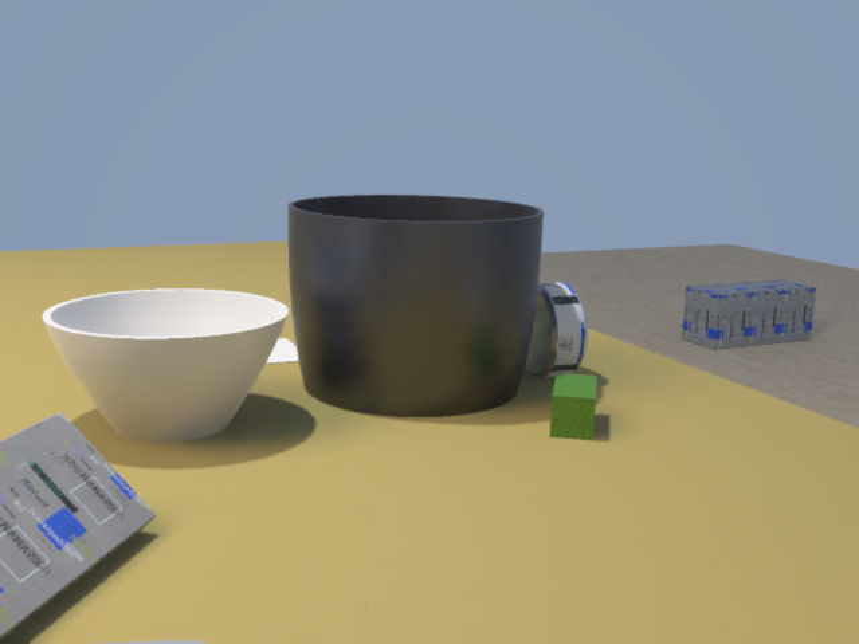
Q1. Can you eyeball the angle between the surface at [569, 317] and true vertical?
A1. around 28 degrees

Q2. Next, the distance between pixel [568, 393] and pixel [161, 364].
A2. around 29.3 centimetres

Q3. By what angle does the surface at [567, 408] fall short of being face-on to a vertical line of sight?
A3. around 90 degrees

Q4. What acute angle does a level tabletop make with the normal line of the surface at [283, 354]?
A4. around 89 degrees

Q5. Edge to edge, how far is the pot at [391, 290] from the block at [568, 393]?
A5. around 3.5 centimetres

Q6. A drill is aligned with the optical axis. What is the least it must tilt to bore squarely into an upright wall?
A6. around 13 degrees

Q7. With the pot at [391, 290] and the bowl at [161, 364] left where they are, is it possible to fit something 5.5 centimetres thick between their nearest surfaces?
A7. nope

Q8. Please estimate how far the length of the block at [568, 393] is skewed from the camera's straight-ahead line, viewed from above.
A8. around 10 degrees

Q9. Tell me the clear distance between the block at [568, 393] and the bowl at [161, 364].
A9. around 20.3 centimetres

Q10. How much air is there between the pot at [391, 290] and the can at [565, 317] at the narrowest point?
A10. around 0.8 centimetres

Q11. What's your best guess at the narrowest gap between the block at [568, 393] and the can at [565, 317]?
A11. around 6.5 centimetres

